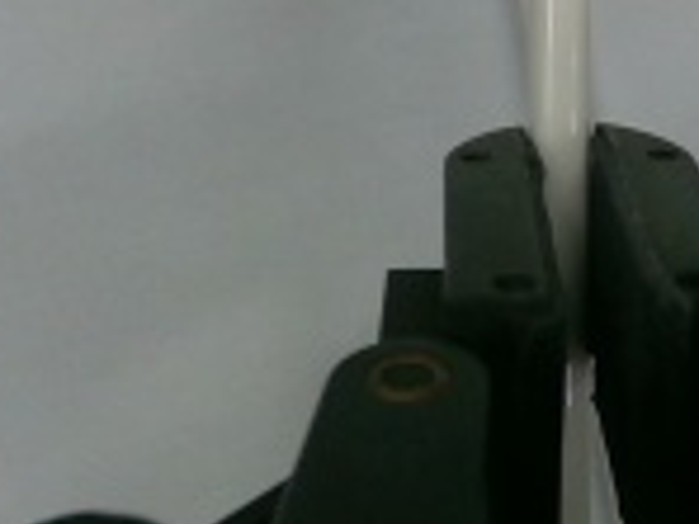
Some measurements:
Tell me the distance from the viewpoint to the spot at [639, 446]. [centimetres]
7.8cm.
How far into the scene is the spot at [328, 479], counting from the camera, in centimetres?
6.3cm.
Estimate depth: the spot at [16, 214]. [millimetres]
It's 155mm away.
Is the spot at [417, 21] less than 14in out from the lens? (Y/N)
Y
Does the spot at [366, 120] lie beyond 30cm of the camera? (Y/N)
N
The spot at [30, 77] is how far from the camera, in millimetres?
Roughly 152mm from the viewpoint.
